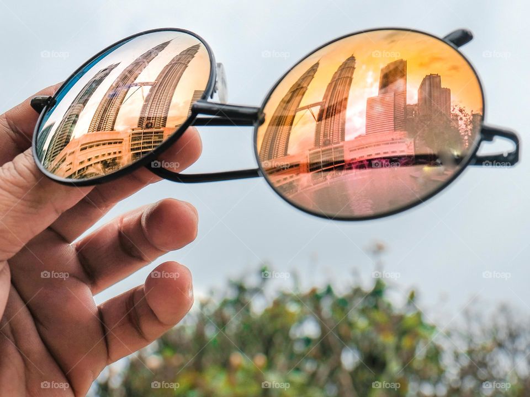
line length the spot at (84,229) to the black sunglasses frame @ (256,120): 6.7 centimeters
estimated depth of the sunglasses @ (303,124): 17.6 centimeters
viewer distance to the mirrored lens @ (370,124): 17.1 centimeters
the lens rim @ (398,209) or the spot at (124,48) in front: the lens rim @ (398,209)
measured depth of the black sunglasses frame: 17.0 centimeters
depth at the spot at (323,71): 18.0 centimeters
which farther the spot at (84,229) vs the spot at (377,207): the spot at (84,229)
